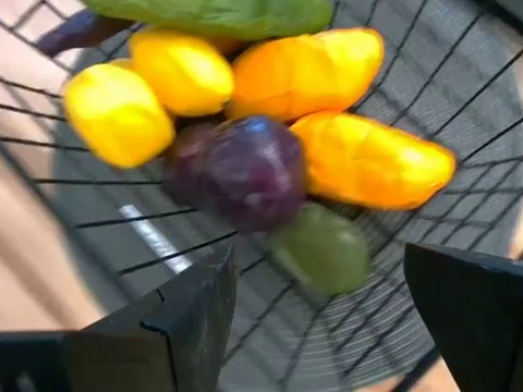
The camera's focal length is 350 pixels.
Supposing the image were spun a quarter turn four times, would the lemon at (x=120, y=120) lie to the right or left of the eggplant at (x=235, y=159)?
Left

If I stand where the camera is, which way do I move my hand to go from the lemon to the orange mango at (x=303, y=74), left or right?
Right

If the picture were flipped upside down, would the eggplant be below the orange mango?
No

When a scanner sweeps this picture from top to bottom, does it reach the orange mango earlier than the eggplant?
Yes

